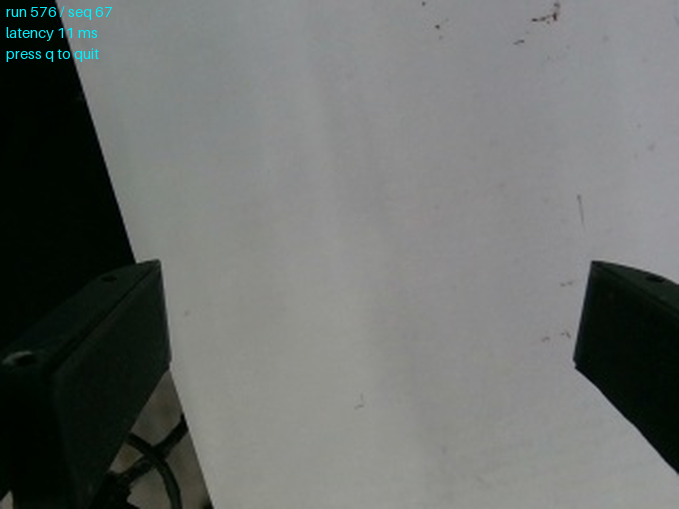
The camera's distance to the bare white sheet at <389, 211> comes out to 242 millimetres.
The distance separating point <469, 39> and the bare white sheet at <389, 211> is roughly 94 millimetres.
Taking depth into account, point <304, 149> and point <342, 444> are 164 millimetres apart.
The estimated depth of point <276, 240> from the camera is 247 millimetres.
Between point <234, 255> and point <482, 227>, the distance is 132 millimetres.
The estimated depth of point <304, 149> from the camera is 240 millimetres.
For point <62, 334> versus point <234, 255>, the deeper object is point <234, 255>.
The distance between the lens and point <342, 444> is 260 millimetres.
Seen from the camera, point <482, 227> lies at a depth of 241 millimetres.
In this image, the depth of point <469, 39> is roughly 230 millimetres.
